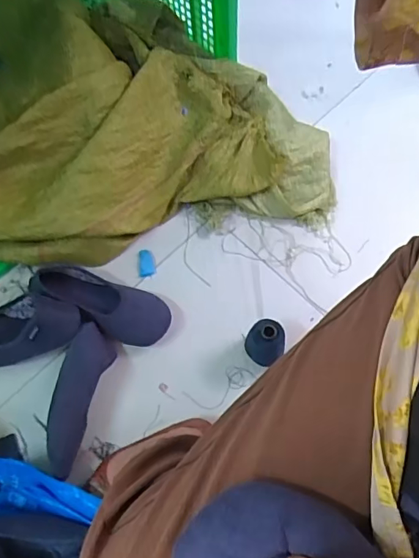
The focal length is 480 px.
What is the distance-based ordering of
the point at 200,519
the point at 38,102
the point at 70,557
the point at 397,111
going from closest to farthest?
the point at 200,519 → the point at 70,557 → the point at 38,102 → the point at 397,111

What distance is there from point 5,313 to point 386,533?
728 millimetres

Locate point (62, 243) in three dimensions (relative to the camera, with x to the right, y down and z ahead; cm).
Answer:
(-25.6, -5.8, 86.1)

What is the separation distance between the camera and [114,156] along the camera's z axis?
2.796 feet

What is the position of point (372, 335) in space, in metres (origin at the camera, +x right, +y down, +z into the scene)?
(0.118, 0.042, 0.339)

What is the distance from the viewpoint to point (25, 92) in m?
0.872

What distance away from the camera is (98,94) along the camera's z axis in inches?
33.06

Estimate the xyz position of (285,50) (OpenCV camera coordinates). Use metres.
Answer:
(0.182, -0.532, 1.188)

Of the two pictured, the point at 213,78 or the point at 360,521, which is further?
the point at 213,78

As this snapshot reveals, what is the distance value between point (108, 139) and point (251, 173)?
255 millimetres

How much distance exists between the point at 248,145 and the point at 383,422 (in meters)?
0.700

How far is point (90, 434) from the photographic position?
2.563 feet

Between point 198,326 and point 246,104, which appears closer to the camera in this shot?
point 198,326

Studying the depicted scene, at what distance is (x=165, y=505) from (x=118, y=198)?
25.12 inches

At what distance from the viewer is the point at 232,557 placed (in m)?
0.258

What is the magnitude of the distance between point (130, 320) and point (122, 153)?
28.9cm

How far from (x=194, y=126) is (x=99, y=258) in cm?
30.1

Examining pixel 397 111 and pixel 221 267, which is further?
pixel 397 111

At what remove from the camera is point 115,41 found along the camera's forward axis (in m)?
0.948

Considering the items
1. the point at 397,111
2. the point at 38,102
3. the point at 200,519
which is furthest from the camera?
the point at 397,111

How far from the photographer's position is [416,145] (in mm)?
1020

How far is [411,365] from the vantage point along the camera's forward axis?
29.8 cm

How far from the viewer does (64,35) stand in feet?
2.856
